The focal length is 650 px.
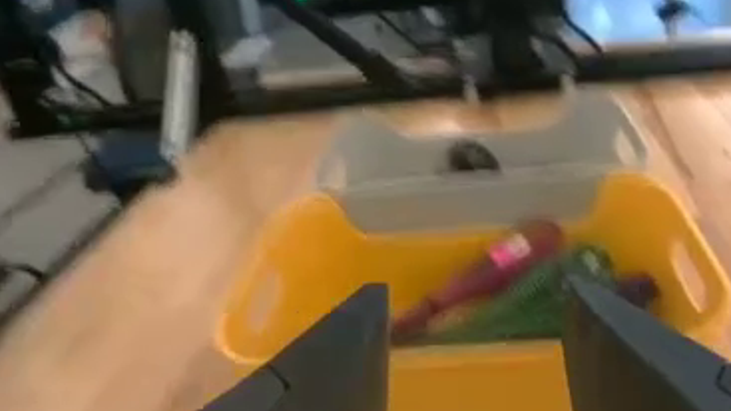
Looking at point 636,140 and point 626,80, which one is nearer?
point 636,140

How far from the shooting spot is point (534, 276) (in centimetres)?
31.1

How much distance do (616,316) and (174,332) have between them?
1.186ft

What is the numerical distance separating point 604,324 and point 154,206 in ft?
1.802

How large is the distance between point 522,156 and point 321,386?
1.400 ft

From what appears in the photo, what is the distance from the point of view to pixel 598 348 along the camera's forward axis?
3.42 inches

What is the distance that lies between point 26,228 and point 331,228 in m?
0.358

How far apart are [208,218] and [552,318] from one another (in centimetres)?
34.0

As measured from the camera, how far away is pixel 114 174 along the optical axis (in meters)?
0.659

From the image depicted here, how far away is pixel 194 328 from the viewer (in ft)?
1.340

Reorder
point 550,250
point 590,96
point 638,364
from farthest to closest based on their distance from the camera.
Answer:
1. point 590,96
2. point 550,250
3. point 638,364

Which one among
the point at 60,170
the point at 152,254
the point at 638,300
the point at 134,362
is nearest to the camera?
the point at 638,300

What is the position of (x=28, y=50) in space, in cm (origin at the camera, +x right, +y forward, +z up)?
(-39.6, 79.5, 18.3)

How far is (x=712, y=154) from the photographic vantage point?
0.504 meters

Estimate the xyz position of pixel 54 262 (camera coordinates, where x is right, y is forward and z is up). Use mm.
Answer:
(-238, 520, -44)

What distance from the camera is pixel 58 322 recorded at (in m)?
0.443

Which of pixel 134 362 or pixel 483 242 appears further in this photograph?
pixel 134 362

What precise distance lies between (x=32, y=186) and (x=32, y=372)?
0.343 meters

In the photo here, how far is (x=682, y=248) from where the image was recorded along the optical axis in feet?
0.947

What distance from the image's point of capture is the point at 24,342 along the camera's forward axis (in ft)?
1.402

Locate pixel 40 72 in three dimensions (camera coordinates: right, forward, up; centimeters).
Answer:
(-38.8, 80.9, 16.0)

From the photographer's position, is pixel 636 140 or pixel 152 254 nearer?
pixel 636 140

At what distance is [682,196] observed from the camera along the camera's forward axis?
45.3cm
